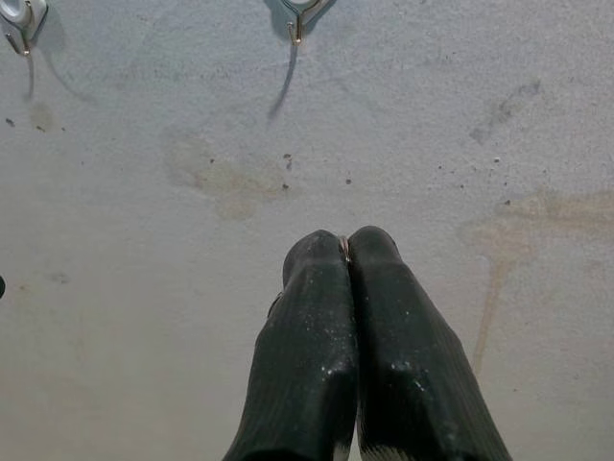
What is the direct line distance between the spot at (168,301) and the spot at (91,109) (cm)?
20.7 cm

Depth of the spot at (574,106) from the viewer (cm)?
25.0 cm

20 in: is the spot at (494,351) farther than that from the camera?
No

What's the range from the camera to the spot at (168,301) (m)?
0.426 m

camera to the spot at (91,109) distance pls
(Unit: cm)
34.8 cm

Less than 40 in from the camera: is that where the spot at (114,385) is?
Yes

